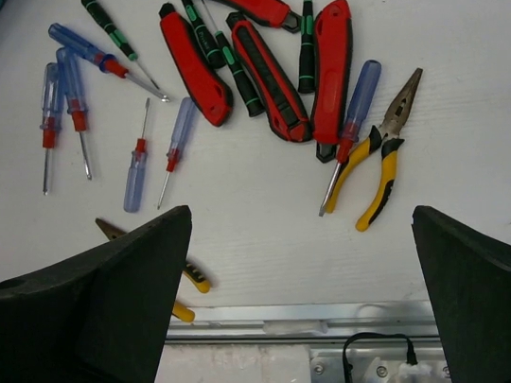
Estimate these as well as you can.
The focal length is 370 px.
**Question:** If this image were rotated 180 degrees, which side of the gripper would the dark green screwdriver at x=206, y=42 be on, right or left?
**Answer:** Right.

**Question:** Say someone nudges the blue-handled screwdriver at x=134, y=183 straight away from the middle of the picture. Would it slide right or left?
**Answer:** Left.

